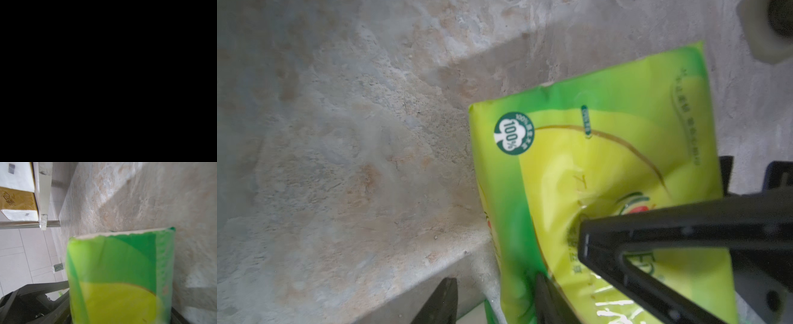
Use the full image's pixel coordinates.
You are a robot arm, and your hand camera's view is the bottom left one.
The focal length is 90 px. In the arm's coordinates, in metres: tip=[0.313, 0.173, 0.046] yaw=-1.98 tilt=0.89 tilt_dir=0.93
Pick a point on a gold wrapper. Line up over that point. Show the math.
Gold wrapper: pixel (15, 200)
Where the gripper would land: (136, 285)
Error right in the picture ≈ -0.307 m
Error up in the picture ≈ 0.121 m
Picture right, in the arm's axes = (cos(yaw), sin(yaw)) = (cos(-1.98), sin(-1.98)) = (-0.398, -0.917)
Picture up, in the arm's axes = (-sin(yaw), cos(yaw)) = (0.917, -0.398)
Move = error right × picture right + error up × picture up = -0.307 × (-0.398, -0.917) + 0.121 × (0.917, -0.398) = (0.233, 0.233) m
New position = tip + move = (0.313, 0.173) + (0.233, 0.233) = (0.546, 0.406) m
Distance to move = √(0.233² + 0.233²) = 0.330 m
Lined up already (within 0.02 m)? 0.330 ≥ 0.02, so no
